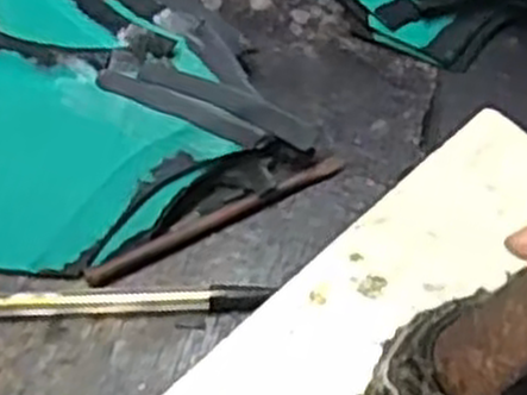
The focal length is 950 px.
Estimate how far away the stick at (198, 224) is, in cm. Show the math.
Edge pixels: (85, 282), (338, 160)
True size ≈ 10.0 cm
Apparent size = √((338 − 85)² + (282 − 160)²) = 281 px
Distance from the camera = focal length × true size / apparent size = 950 × 10.0 / 281 = 33.8 cm
